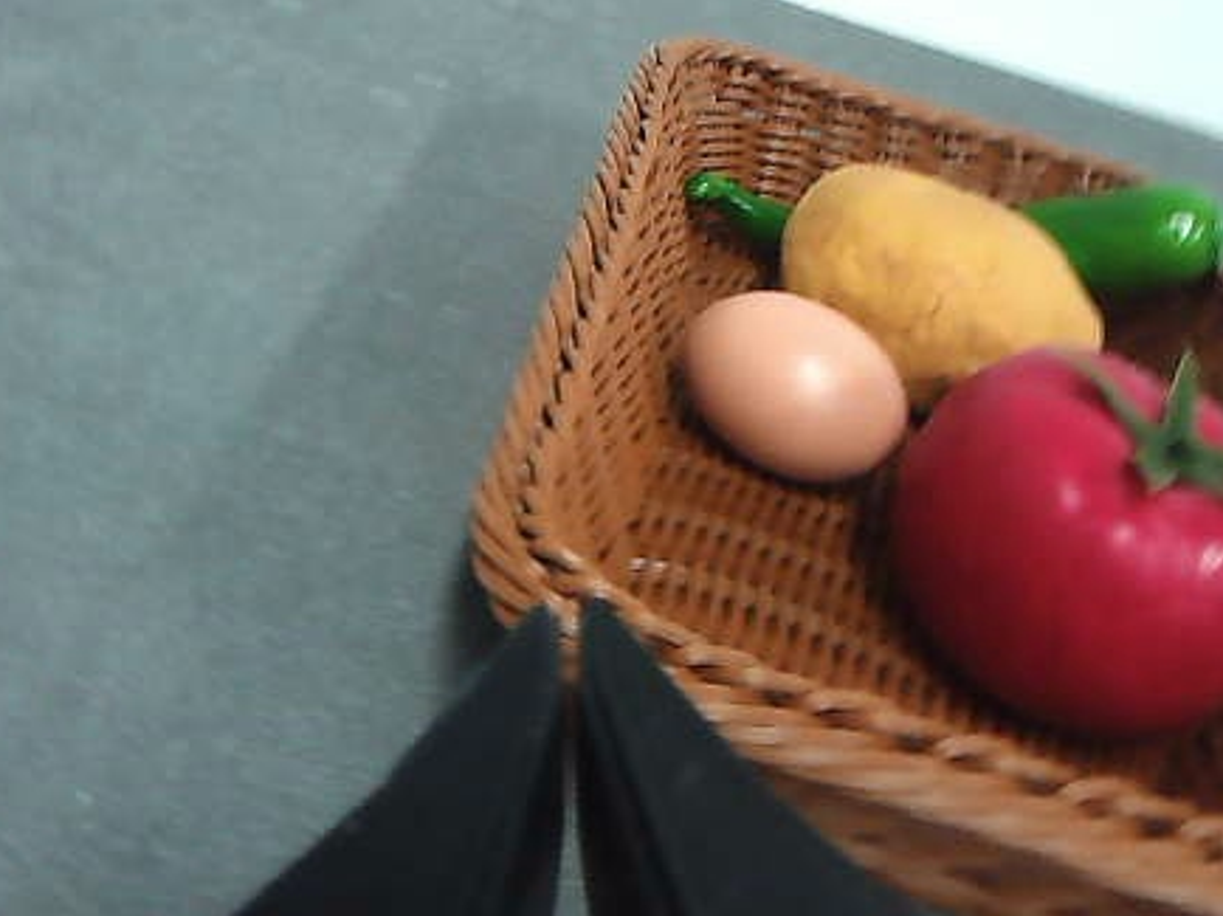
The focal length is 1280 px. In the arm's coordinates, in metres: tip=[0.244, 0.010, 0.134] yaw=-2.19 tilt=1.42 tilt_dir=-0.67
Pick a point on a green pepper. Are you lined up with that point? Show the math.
Green pepper: at (1139, 235)
Going straight down, the gripper lands: below the picture
Gap right in the picture ≈ 0.185 m
Gap up in the picture ≈ 0.257 m
Picture right, in the arm's axes = (cos(yaw), sin(yaw)) = (cos(-2.19), sin(-2.19)) = (-0.580, -0.814)
Picture up, in the arm's axes = (-sin(yaw), cos(yaw)) = (0.814, -0.580)
Move = gap right · picture right + gap up · picture up = 0.185 · (-0.580, -0.814) + 0.257 · (0.814, -0.580) = (0.102, -0.300) m
New position = tip + move = (0.244, 0.010) + (0.102, -0.300) = (0.346, -0.290) m
Length of the move = √(0.102² + (-0.300)²) = 0.317 m
Lined up (within 0.02 m)? 0.317 ≥ 0.02, so no
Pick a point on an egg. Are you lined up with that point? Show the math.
Egg: at (790, 384)
Going straight down, the gripper lands: below the picture
Gap right in the picture ≈ 0.072 m
Gap up in the picture ≈ 0.171 m
Picture right, in the arm's axes = (cos(yaw), sin(yaw)) = (cos(-2.19), sin(-2.19)) = (-0.580, -0.814)
Picture up, in the arm's axes = (-sin(yaw), cos(yaw)) = (0.814, -0.580)
Move = gap right · picture right + gap up · picture up = 0.072 · (-0.580, -0.814) + 0.171 · (0.814, -0.580) = (0.097, -0.158) m
New position = tip + move = (0.244, 0.010) + (0.097, -0.158) = (0.341, -0.148) m
Length of the move = √(0.097² + (-0.158)²) = 0.185 m
Lined up (within 0.02 m)? 0.185 ≥ 0.02, so no
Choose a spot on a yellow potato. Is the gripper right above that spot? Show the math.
Yellow potato: at (931, 266)
Going straight down, the gripper lands: below the picture
Gap right in the picture ≈ 0.109 m
Gap up in the picture ≈ 0.212 m
Picture right, in the arm's axes = (cos(yaw), sin(yaw)) = (cos(-2.19), sin(-2.19)) = (-0.580, -0.814)
Picture up, in the arm's axes = (-sin(yaw), cos(yaw)) = (0.814, -0.580)
Move = gap right · picture right + gap up · picture up = 0.109 · (-0.580, -0.814) + 0.212 · (0.814, -0.580) = (0.109, -0.212) m
New position = tip + move = (0.244, 0.010) + (0.109, -0.212) = (0.353, -0.202) m
Length of the move = √(0.109² + (-0.212)²) = 0.238 m
Lined up (within 0.02 m)? 0.238 ≥ 0.02, so no
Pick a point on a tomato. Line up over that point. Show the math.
Tomato: at (1100, 545)
Going straight down, the gripper lands: below the picture
Gap right in the picture ≈ 0.117 m
Gap up in the picture ≈ 0.102 m
Picture right, in the arm's axes = (cos(yaw), sin(yaw)) = (cos(-2.19), sin(-2.19)) = (-0.580, -0.814)
Picture up, in the arm's axes = (-sin(yaw), cos(yaw)) = (0.814, -0.580)
Move = gap right · picture right + gap up · picture up = 0.117 · (-0.580, -0.814) + 0.102 · (0.814, -0.580) = (0.015, -0.154) m
New position = tip + move = (0.244, 0.010) + (0.015, -0.154) = (0.259, -0.144) m
Length of the move = √(0.015² + (-0.154)²) = 0.155 m
Lined up before moving (within 0.02 m)? 0.155 ≥ 0.02, so no
